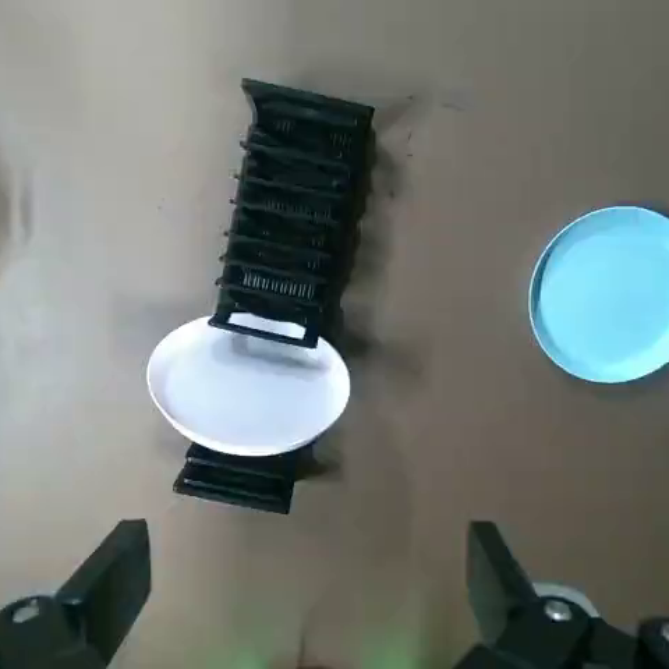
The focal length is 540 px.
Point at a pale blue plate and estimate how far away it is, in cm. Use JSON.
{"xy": [616, 291], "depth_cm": 57.5}
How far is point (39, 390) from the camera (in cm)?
59.8
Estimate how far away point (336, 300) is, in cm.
57.9
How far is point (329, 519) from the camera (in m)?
0.626
